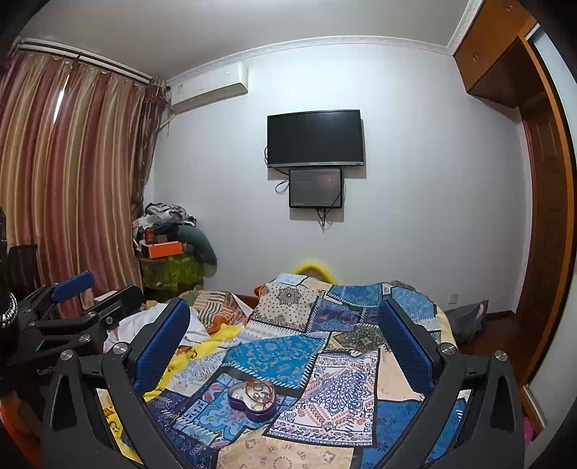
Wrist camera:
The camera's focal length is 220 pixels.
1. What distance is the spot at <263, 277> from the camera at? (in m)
1.883 m.
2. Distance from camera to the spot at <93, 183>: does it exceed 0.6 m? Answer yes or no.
Yes.
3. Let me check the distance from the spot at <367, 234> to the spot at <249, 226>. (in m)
0.949 m.
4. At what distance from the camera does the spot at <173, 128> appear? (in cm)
197.5 cm.
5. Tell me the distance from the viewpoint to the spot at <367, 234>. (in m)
1.584 m.
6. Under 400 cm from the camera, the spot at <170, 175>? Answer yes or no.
Yes.
